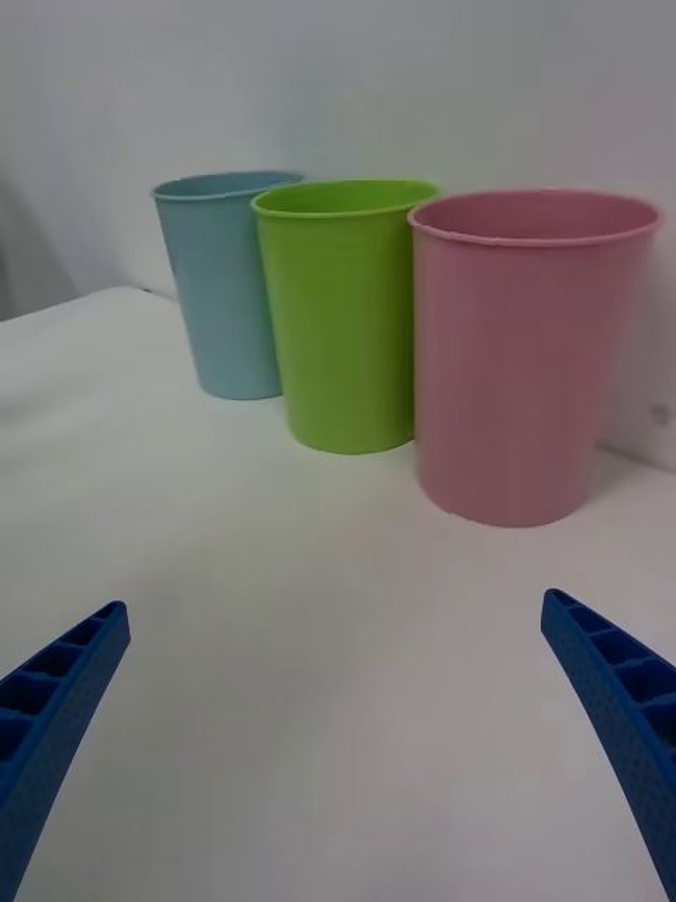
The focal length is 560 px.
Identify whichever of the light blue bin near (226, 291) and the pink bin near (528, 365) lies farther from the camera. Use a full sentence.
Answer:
Given the light blue bin near (226, 291) and the pink bin near (528, 365), the farther one from the lens is the light blue bin.
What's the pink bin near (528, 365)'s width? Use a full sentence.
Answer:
The pink bin near (528, 365) has a width of 144 millimeters.
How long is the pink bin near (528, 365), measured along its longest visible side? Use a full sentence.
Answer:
Taking its longest dimension, the pink bin near (528, 365) measures about 262 millimeters.
